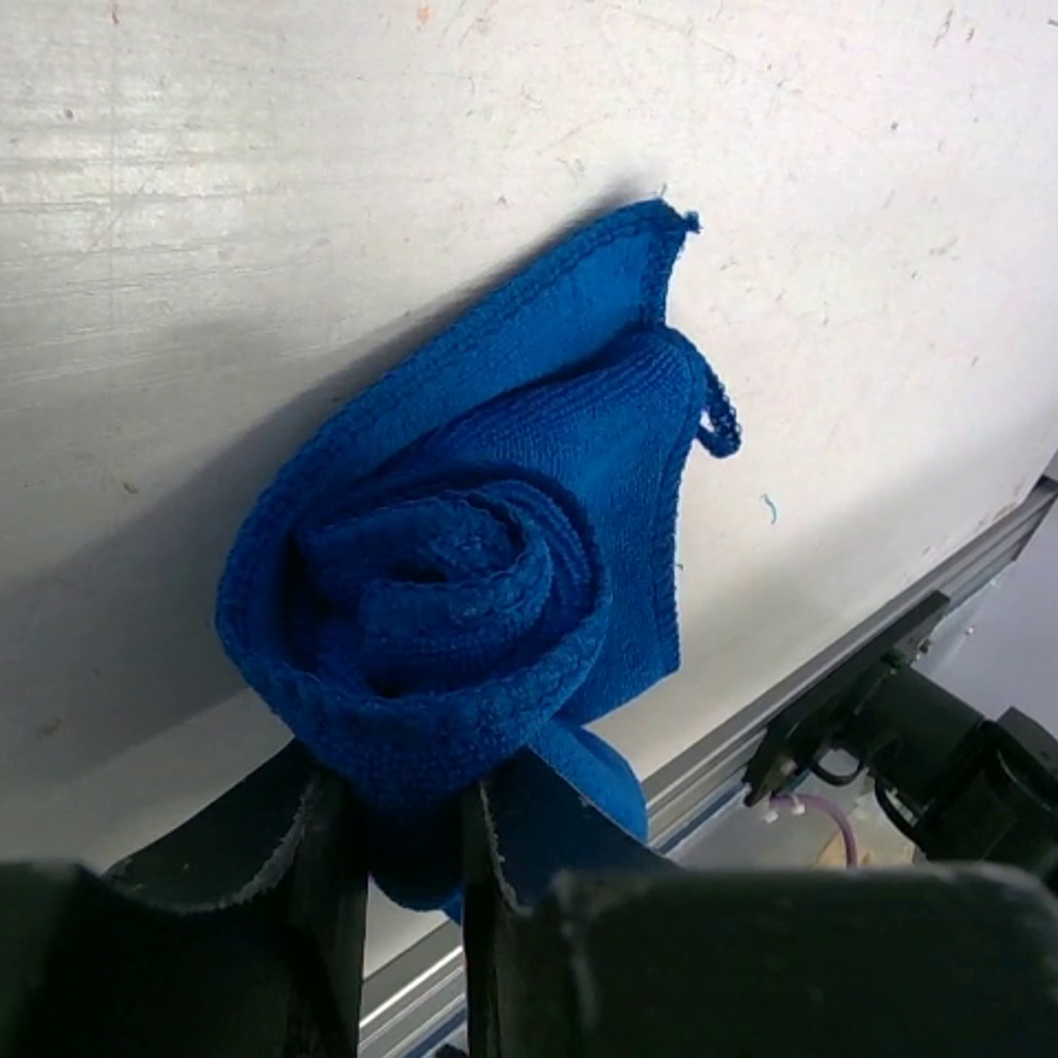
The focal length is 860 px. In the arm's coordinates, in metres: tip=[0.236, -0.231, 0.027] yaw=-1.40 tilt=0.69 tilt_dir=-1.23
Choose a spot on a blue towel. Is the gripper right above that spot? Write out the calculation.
Blue towel: pixel (446, 589)
Where the gripper would land: (359, 615)
Offset right in the picture ~ -0.008 m, ignoring height (the point only appears right of the landing spot because of the viewpoint)
Offset up in the picture ~ 0.041 m
Picture right, in the arm's axes = (cos(yaw), sin(yaw)) = (cos(-1.40), sin(-1.40)) = (0.170, -0.985)
Picture up, in the arm's axes = (-sin(yaw), cos(yaw)) = (0.985, 0.170)
Move = offset right * picture right + offset up * picture up = -0.008 * (0.170, -0.985) + 0.041 * (0.985, 0.170) = (0.039, 0.015) m
New position = tip + move = (0.236, -0.231) + (0.039, 0.015) = (0.275, -0.216) m
Distance to move = sqrt(0.039**2 + 0.015**2) = 0.042 m
Lined up (within 0.02 m)? 0.042 >= 0.02, so no
